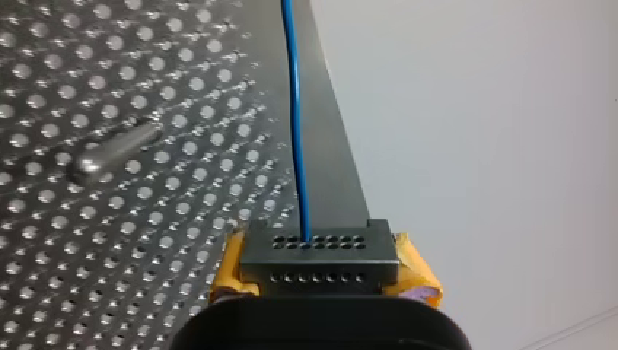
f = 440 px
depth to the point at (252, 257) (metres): 0.114
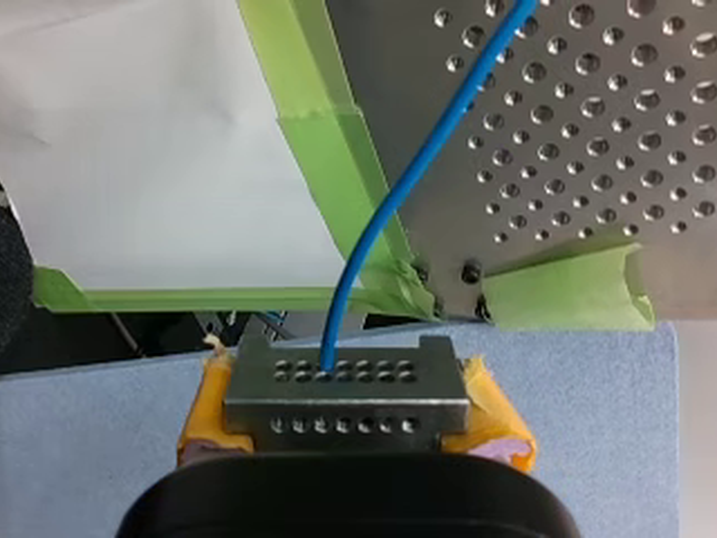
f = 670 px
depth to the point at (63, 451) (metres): 0.545
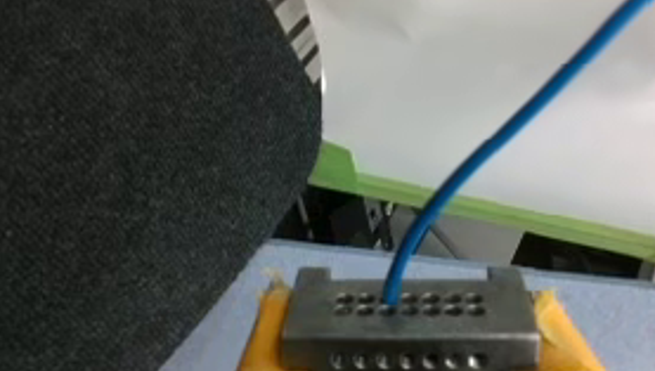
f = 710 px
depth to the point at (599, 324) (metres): 0.473
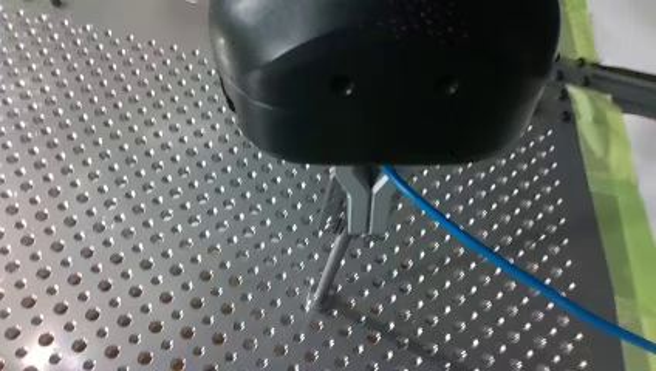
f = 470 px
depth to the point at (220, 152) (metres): 0.379
